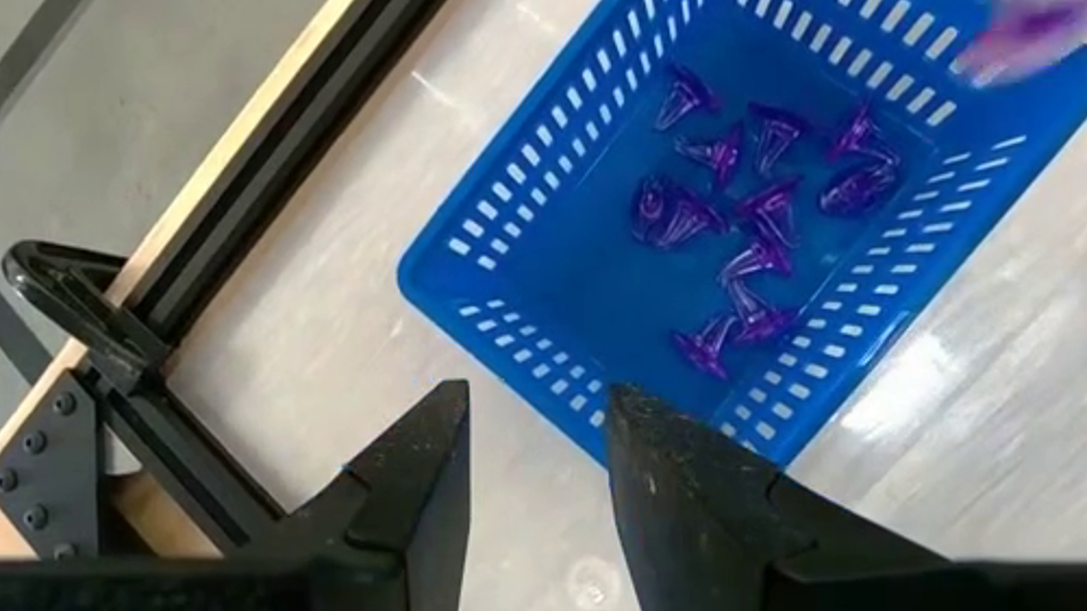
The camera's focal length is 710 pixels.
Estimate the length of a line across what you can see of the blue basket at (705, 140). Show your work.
Real size ≈ 11.2 cm
Edge pixels: (577, 35), (917, 313)
Size in pixels = √((917 − 577)² + (313 − 35)²) = 439 px
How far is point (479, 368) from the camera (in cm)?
25.4
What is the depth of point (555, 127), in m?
0.21
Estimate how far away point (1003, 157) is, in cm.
17.8
